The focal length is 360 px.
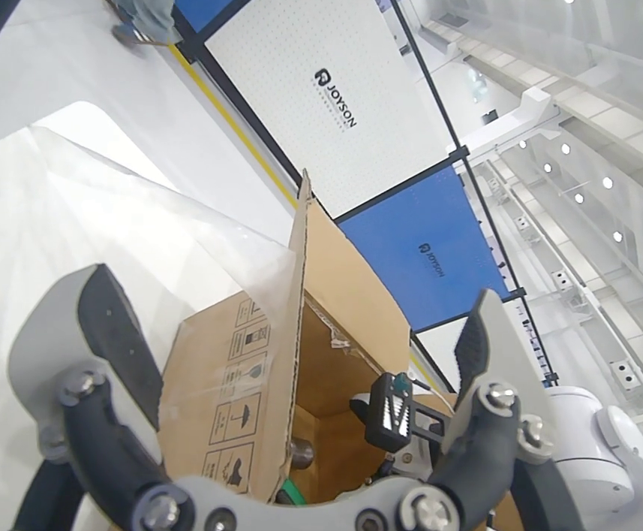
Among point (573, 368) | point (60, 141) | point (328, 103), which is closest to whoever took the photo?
point (60, 141)

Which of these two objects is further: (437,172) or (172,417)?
(437,172)

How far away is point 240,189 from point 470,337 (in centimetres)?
201.8

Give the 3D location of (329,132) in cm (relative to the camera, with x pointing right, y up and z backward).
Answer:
(4.9, 86.7, -236.9)

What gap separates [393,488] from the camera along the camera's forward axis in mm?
64

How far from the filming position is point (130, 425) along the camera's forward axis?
75 mm

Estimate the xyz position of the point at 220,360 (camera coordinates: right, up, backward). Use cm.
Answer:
(-9.6, -9.1, -33.4)

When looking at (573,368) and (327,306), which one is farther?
(573,368)

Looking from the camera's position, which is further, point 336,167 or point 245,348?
point 336,167

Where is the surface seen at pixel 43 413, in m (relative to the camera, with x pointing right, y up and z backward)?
(-0.062, -0.033, -0.073)

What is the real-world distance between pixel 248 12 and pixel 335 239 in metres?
2.087

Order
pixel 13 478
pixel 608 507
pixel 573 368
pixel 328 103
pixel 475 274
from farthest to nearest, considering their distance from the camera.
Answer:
1. pixel 573 368
2. pixel 475 274
3. pixel 328 103
4. pixel 608 507
5. pixel 13 478

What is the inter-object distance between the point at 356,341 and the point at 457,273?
2.760m

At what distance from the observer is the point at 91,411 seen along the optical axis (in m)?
0.068

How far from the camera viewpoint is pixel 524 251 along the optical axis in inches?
241.28

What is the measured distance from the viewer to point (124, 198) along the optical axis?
427 millimetres

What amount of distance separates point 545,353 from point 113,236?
391.8 cm

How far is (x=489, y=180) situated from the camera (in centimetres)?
631.5

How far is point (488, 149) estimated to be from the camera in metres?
5.535

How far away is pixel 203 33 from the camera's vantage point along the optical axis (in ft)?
6.635

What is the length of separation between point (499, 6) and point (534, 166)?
2.635m

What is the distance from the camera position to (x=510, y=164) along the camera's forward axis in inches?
254.30

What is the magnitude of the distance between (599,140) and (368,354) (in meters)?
6.577
